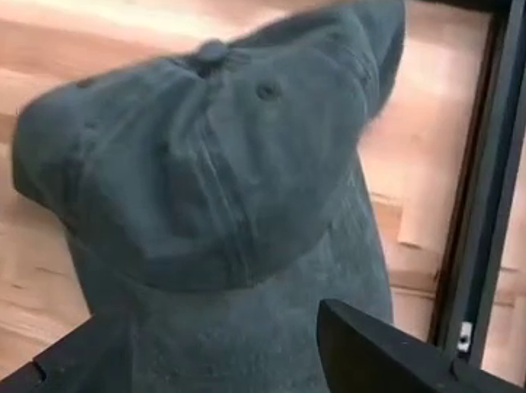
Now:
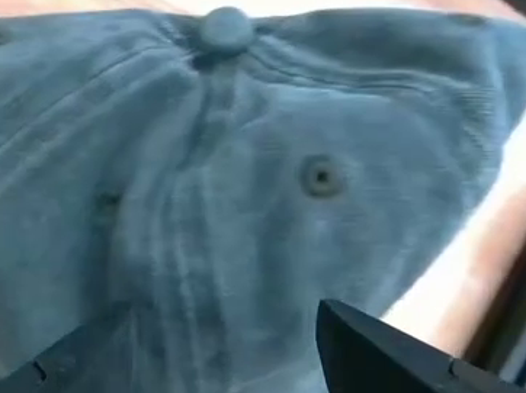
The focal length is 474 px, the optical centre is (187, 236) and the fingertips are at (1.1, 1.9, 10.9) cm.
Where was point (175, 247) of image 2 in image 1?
[201, 146]
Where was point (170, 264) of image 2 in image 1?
[200, 154]
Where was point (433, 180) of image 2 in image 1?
[329, 75]
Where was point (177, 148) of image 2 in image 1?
[194, 110]
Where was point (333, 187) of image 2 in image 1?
[275, 94]
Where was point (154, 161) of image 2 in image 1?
[183, 117]
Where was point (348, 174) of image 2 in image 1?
[280, 86]
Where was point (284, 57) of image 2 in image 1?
[245, 55]
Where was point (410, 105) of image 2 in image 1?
[310, 45]
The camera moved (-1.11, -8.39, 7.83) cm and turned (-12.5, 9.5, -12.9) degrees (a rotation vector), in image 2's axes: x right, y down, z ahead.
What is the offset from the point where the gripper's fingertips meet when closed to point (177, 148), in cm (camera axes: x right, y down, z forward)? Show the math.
Same point in image 1: (194, 110)
Lens distortion: small
With the camera's turn undone = (194, 110) rotated by (12.5, -9.5, 12.9) degrees = (156, -14)
Disparity in y = -14 - 148 = -162 px
Pixels from centre = -14 - 236 = -250 px
Depth = (focal length * move down - pixels from centre * move ahead) / disparity = (474 * (-8.39) - (-250) * 7.83) / (-162) = (-3976.86 - (-1957.5)) / (-162) = -2019.36 / (-162) = 12.5 cm
Right of the camera = (x - centre x) * depth / focal length = (177 - 187) * 12.5 / 474 = -0.3 cm
Down from the camera = (y - centre y) * depth / focal length = (148 - 236) * 12.5 / 474 = -2.3 cm
From the fingertips = (right, down, depth) - fingertips = (-0.3, -2.3, 12.5) - (1.1, 1.9, 10.9) = (-1.4, -4.2, 1.6) cm
Would closing now pinch that exact spot? no
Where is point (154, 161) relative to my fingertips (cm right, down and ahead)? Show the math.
Same point in image 1: (183, 117)
Lens distortion: small
With the camera's turn undone = (183, 117) rotated by (12.5, -9.5, 12.9) degrees = (142, -10)
Disparity in y = -10 - 161 = -171 px
Pixels from centre = -10 - 236 = -246 px
Depth = (focal length * move down - pixels from centre * move ahead) / disparity = (474 * (-8.39) - (-246) * 7.83) / (-171) = (-3976.86 - (-1926.18)) / (-171) = -2050.68 / (-171) = 12.0 cm
Right of the camera = (x - centre x) * depth / focal length = (154 - 187) * 12.0 / 474 = -0.8 cm
Down from the camera = (y - centre y) * depth / focal length = (161 - 236) * 12.0 / 474 = -1.9 cm
From the fingertips = (right, down, depth) - fingertips = (-0.8, -1.9, 12.0) - (1.1, 1.9, 10.9) = (-1.9, -3.8, 1.1) cm
Would closing now pinch that exact spot? no
